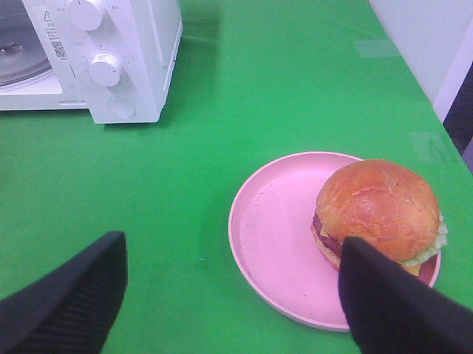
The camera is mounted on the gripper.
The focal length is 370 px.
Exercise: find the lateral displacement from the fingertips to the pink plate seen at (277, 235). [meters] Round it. right: 0.05 m
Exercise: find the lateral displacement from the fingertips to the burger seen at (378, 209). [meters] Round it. right: 0.11 m
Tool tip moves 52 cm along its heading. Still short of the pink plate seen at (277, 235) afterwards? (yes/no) no
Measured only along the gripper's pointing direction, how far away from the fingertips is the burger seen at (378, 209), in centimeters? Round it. approximately 15 cm
